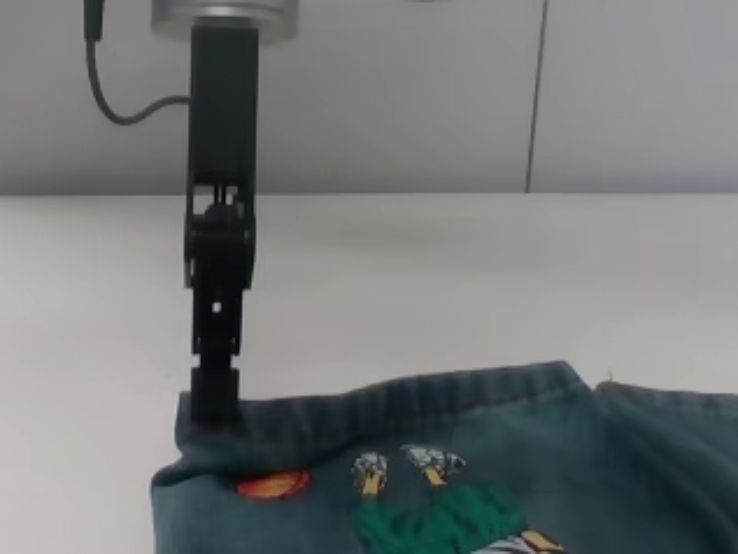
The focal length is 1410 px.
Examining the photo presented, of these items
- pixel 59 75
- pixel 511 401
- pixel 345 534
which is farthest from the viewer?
pixel 59 75

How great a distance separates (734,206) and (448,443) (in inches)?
16.17

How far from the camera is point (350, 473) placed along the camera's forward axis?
551mm

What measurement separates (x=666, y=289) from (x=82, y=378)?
0.32m

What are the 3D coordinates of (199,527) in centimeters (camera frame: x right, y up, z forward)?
(-6.1, -8.9, 50.5)

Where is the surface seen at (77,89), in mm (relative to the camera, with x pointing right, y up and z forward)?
(-179, 116, 858)

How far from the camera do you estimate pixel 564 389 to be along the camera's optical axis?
0.63 metres

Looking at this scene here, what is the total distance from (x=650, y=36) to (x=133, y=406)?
1.516 feet

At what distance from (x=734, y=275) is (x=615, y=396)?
19.3cm

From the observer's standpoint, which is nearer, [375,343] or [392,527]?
[392,527]

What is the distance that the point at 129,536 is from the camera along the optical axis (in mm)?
514

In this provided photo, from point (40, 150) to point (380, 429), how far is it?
37.7 cm

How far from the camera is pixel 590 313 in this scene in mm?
725

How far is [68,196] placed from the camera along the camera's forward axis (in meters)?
0.88

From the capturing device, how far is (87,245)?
0.80 metres

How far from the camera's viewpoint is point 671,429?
59.0 cm

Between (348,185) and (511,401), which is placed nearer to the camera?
(511,401)

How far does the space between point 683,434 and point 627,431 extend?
24mm

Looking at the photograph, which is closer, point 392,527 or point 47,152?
point 392,527

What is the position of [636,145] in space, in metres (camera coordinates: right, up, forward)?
(0.175, 0.087, 0.938)

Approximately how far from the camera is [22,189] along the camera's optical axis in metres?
0.88

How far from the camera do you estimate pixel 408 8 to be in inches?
34.30

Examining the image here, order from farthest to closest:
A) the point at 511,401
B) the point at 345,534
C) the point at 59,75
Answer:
the point at 59,75 → the point at 511,401 → the point at 345,534
